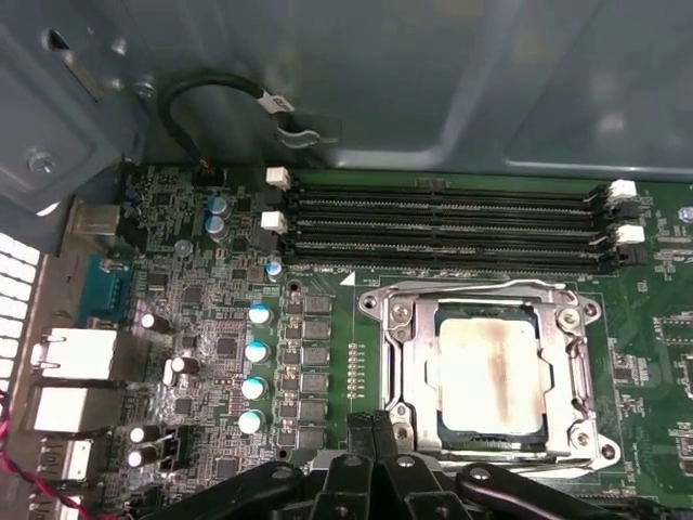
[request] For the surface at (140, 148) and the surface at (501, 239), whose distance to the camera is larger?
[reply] the surface at (501, 239)
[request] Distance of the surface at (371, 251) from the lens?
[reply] 18.6 centimeters
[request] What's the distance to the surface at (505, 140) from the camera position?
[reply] 17.7 centimeters
